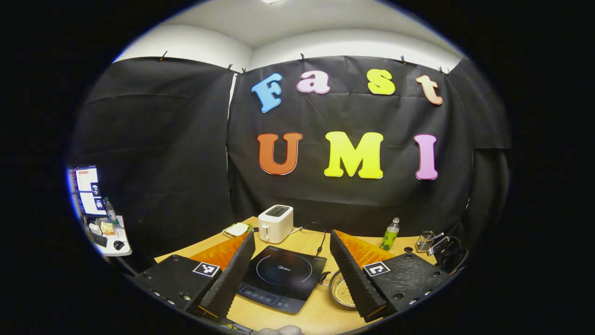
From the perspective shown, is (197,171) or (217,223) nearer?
(197,171)

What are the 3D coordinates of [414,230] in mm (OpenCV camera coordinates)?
(752, 436, 640)

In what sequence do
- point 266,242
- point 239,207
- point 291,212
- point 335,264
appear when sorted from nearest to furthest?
point 335,264, point 266,242, point 291,212, point 239,207

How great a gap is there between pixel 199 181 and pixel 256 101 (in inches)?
28.78

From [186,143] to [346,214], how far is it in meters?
1.082

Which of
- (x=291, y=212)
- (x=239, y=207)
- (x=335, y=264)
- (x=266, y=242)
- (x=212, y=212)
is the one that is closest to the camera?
(x=335, y=264)

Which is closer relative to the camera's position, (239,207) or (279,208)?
(279,208)

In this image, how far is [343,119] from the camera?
76.4 cm

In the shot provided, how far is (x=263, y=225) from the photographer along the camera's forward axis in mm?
613

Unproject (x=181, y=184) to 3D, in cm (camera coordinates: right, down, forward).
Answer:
(-69.4, 10.0, 70.0)

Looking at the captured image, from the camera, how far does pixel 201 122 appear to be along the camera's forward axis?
0.789m

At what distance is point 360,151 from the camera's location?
74.8 centimetres

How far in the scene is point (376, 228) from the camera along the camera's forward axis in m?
0.735

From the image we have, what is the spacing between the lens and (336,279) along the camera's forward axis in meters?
0.354

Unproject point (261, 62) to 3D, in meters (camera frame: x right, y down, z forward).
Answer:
(-0.349, -1.239, 1.107)

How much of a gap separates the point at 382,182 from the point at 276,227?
60.6 centimetres

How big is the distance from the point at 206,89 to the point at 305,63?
28.70 inches

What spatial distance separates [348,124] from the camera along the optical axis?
2.489 ft

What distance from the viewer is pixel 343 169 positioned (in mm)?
790

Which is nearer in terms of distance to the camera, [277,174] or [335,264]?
[335,264]

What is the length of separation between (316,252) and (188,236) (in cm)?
81.3

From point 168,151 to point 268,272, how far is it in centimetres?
86.4

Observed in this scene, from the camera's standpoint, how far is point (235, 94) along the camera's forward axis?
0.992m
